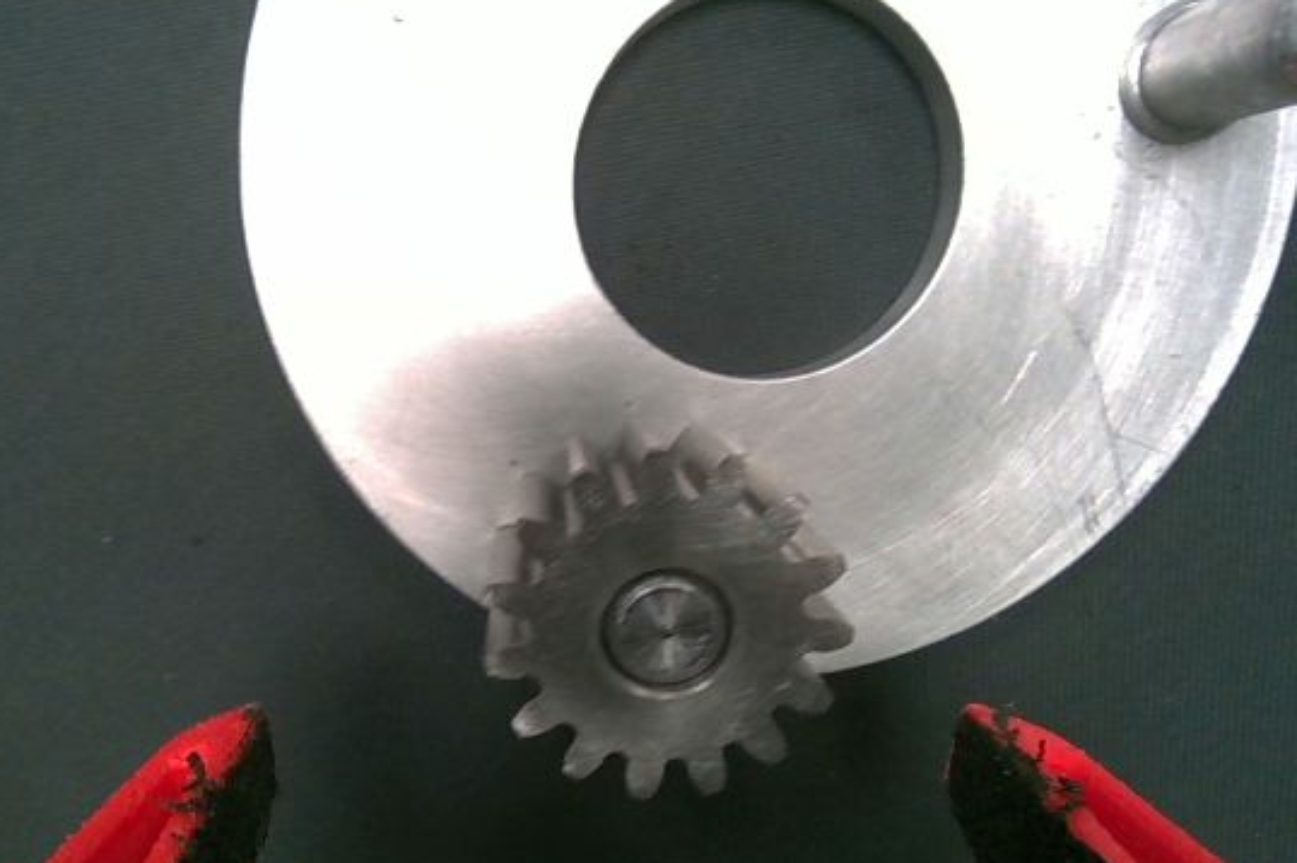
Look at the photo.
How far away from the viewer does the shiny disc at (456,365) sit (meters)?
0.13 meters
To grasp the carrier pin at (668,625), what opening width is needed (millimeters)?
14 millimeters
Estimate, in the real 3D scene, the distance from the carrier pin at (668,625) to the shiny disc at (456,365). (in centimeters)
5 centimeters
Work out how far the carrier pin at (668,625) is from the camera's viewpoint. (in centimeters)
10 centimeters
